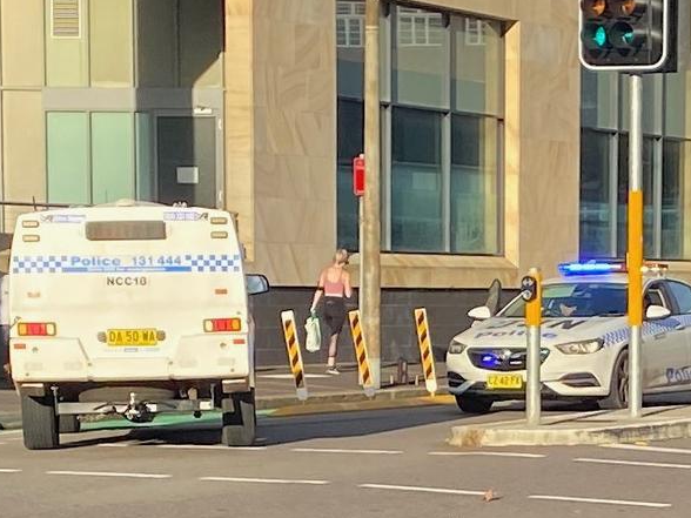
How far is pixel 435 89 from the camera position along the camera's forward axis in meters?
30.3

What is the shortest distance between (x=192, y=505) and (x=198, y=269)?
3.92m

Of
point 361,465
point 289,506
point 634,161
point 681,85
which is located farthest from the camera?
point 681,85

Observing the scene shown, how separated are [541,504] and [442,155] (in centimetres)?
2038

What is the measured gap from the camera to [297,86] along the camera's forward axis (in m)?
27.0

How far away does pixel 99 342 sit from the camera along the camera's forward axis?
14063 mm

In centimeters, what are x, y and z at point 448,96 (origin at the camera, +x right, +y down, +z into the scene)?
(187, -295, 3057)

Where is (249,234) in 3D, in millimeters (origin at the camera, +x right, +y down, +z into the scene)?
(-1504, -387, 26347)

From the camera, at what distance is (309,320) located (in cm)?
2622

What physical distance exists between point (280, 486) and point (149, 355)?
294 centimetres

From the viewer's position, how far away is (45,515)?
1016cm

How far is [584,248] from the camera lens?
33.7 meters

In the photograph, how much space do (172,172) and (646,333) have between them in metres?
11.8

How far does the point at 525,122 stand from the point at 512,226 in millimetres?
1960

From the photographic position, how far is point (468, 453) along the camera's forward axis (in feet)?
44.2

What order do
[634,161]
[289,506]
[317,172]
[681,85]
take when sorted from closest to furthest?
1. [289,506]
2. [634,161]
3. [317,172]
4. [681,85]

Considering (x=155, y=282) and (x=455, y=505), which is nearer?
(x=455, y=505)

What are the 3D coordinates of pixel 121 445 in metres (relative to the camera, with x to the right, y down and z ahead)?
(-1.99, 1.66, 14.93)

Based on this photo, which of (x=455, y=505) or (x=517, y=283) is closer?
(x=455, y=505)

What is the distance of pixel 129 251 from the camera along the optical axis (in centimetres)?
1417

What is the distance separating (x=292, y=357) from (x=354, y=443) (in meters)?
5.47

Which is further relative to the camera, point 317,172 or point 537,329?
point 317,172

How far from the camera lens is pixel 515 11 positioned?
103 feet
